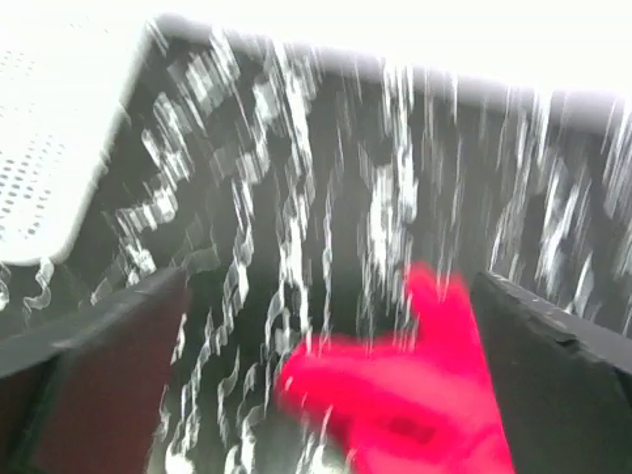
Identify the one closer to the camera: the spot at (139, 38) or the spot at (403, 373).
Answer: The spot at (403, 373)
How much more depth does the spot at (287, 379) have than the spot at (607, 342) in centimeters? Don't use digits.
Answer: Forty-three centimetres
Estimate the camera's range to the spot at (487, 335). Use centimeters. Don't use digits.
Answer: Fourteen centimetres
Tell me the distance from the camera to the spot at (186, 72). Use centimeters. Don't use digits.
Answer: Sixty-seven centimetres
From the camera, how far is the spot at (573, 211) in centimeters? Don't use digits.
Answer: Sixty-seven centimetres
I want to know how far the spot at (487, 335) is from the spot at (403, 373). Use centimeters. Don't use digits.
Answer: Forty centimetres
